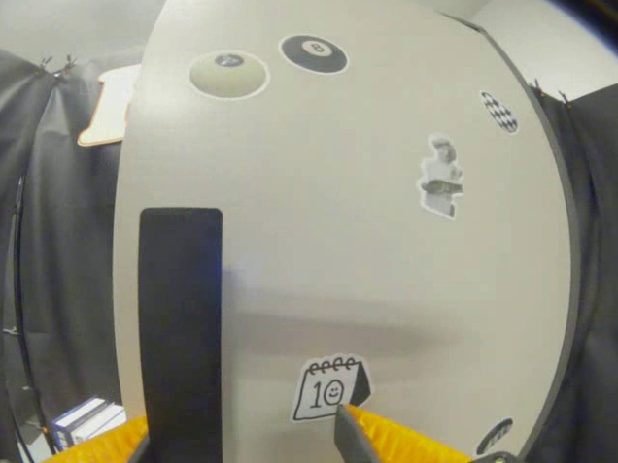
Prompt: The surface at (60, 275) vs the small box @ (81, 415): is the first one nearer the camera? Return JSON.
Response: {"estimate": false}

